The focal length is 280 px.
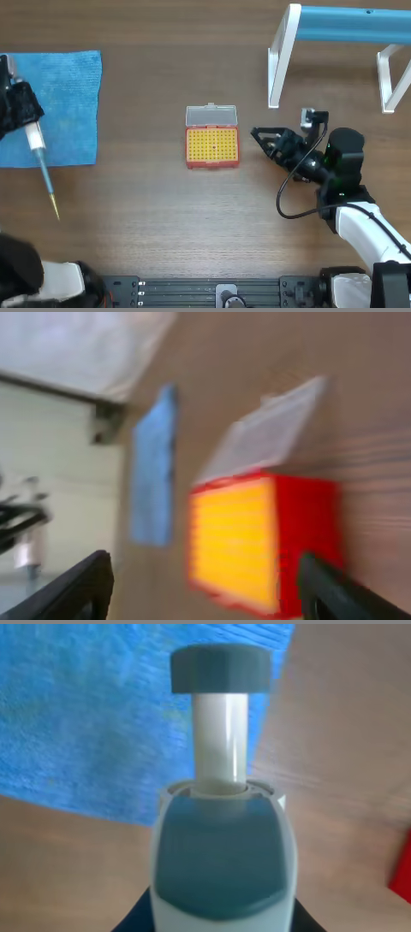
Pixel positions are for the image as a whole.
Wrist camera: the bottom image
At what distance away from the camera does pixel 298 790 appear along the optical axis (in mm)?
312

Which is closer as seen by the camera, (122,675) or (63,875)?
(122,675)

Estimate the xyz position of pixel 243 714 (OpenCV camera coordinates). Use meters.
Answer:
(0.009, -0.016, 0.069)

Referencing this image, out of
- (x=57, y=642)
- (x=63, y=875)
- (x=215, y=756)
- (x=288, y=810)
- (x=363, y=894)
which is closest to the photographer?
(x=215, y=756)

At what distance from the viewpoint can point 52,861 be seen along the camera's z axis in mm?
275

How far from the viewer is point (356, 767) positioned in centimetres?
32.1

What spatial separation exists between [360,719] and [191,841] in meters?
0.320

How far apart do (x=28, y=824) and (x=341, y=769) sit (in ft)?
1.098

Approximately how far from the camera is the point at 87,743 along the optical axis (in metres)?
0.262

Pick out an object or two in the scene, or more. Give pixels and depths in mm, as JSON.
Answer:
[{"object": "grey plunger", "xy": [221, 668], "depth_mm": 62}, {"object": "cloth", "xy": [69, 709], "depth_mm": 255}]

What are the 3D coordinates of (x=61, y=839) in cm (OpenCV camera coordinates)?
(-14.1, 6.1, 27.4)

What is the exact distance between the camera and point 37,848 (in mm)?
271

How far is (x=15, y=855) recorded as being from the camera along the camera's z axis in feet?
0.880

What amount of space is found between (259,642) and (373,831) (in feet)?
0.858

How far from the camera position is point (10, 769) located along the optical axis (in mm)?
254

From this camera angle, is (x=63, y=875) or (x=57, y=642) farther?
(x=63, y=875)

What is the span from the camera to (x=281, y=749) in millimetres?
302

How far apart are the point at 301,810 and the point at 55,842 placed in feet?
0.860
